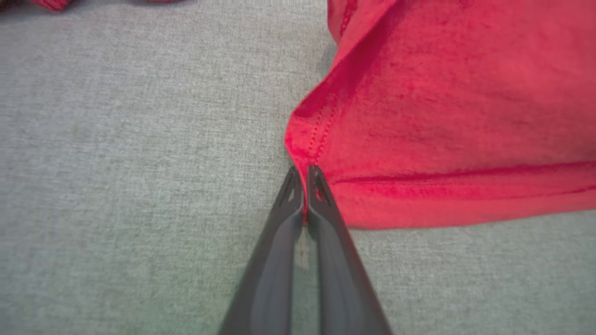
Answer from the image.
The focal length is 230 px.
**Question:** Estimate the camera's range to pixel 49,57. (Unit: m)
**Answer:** Around 0.103 m.

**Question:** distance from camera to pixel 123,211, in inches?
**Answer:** Looks like 3.3 in.

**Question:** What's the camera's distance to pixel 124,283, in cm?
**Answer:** I'd estimate 7.7 cm.

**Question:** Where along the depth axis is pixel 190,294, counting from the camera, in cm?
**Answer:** Roughly 8.0 cm.

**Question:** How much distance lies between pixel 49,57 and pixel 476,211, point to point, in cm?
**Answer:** It's about 21.7 cm.

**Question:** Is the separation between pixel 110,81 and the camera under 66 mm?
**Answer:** No

